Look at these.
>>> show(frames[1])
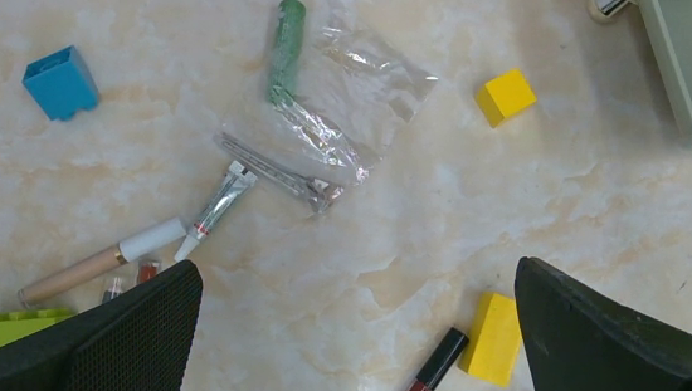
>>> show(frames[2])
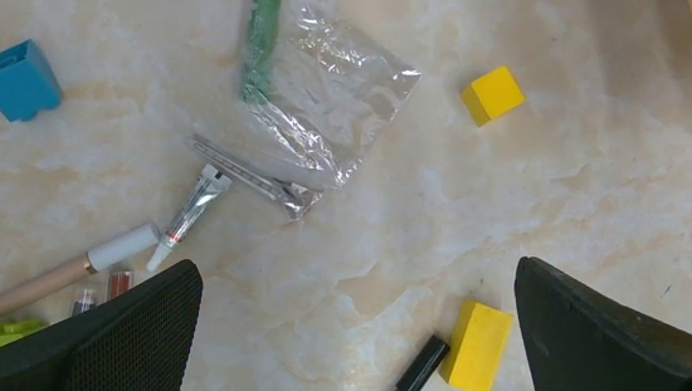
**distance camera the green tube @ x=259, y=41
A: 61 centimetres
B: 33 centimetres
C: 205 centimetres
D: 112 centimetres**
B

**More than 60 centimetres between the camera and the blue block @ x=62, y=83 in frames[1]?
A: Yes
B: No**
B

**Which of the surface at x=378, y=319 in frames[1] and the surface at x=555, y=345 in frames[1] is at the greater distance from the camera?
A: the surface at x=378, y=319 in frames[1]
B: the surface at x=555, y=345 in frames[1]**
A

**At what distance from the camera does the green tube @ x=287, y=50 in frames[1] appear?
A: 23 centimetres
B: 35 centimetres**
B

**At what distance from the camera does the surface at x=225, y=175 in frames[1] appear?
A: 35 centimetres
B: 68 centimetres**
A

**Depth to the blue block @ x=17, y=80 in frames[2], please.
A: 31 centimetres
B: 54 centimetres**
A

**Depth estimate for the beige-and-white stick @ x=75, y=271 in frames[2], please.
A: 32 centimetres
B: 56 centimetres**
A

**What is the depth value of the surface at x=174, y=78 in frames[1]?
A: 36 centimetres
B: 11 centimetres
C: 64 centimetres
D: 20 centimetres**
A

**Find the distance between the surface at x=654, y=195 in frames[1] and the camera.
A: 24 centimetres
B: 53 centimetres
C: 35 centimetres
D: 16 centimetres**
C

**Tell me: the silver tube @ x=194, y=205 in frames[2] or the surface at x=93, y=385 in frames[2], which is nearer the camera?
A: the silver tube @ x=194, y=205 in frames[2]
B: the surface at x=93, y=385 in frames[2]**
B

